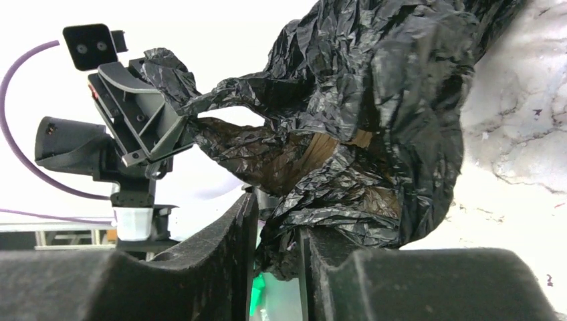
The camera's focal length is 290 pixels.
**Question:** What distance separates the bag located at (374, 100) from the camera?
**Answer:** 11.5 cm.

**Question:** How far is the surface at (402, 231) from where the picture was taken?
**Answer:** 12.6 cm.

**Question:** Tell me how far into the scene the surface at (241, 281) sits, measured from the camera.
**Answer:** 10.0 cm.

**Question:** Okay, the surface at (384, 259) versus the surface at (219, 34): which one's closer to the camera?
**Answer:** The surface at (384, 259).

